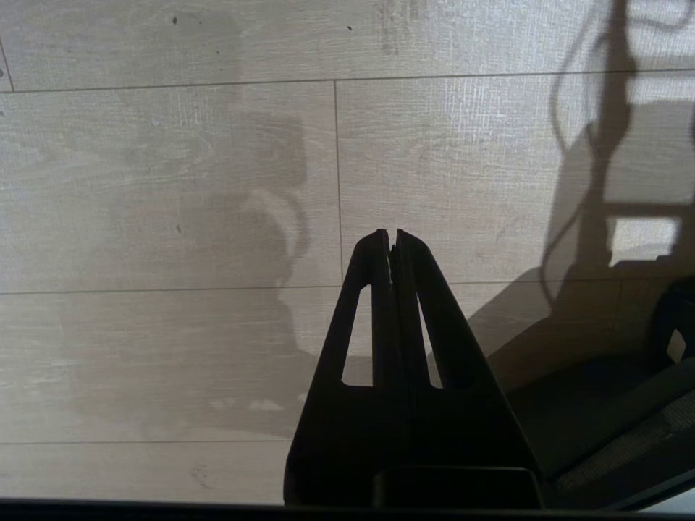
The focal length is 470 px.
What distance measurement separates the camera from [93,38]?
0.400 m

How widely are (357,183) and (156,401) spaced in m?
0.338

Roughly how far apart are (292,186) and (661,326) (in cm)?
39.1

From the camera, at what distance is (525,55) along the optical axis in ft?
1.305

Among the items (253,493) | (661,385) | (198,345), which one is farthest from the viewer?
(253,493)

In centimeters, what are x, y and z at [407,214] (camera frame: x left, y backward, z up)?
(-5.7, -45.0, 4.4)

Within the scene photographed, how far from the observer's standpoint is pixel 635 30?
389 millimetres

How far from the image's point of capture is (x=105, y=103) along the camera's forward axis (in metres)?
0.419

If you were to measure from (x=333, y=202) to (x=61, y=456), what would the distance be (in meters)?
0.460

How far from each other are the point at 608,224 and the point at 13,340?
2.060ft

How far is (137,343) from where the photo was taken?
507mm

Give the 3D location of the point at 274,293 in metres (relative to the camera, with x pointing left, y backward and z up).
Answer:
(0.075, -0.482, -0.033)

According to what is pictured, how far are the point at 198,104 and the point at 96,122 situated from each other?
0.096 m

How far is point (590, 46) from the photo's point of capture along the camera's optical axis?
1.293ft

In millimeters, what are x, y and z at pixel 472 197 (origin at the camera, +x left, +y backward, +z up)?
(-117, -443, 60)

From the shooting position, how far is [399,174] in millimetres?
436

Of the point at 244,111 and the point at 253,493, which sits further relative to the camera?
the point at 253,493

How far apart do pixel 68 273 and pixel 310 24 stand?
340 mm

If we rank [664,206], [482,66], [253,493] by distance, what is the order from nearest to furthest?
1. [482,66]
2. [664,206]
3. [253,493]

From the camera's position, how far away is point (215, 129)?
0.425 metres

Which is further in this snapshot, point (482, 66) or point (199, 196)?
point (199, 196)

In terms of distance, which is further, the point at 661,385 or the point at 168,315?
the point at 168,315

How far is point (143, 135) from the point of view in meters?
0.428
